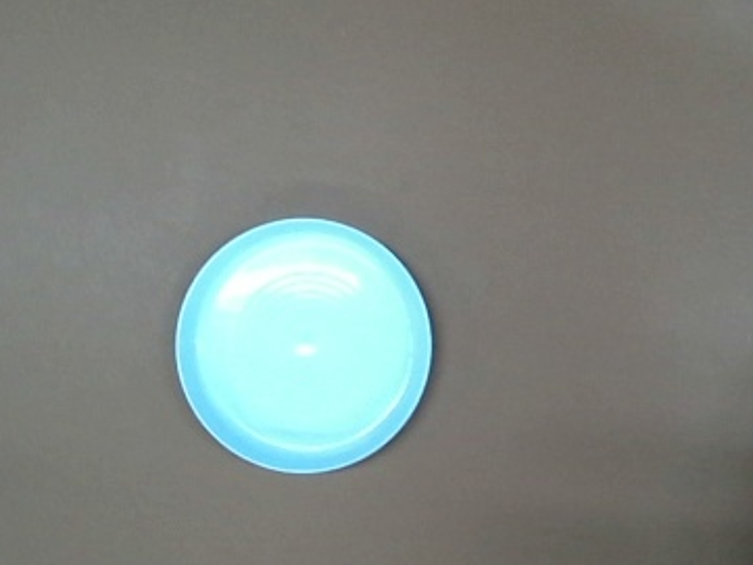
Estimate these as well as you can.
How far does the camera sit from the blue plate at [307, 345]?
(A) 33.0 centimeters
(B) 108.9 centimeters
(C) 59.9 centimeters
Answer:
C
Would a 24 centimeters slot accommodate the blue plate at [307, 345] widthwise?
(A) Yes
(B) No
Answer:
A
